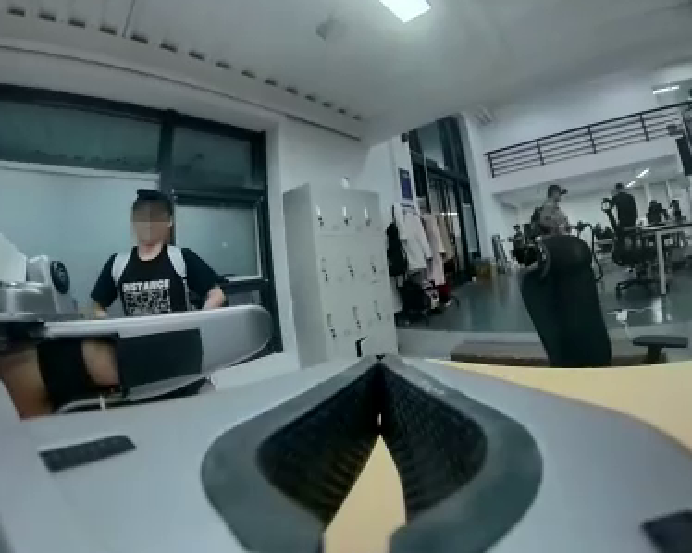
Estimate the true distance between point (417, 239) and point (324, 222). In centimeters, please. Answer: ~146 centimetres
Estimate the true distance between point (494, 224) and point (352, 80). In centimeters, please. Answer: ~387 centimetres
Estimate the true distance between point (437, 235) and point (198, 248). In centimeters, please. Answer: ~269 centimetres
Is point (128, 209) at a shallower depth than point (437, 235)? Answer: yes
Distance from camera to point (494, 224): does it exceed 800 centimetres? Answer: no
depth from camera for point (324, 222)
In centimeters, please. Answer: ~216 centimetres
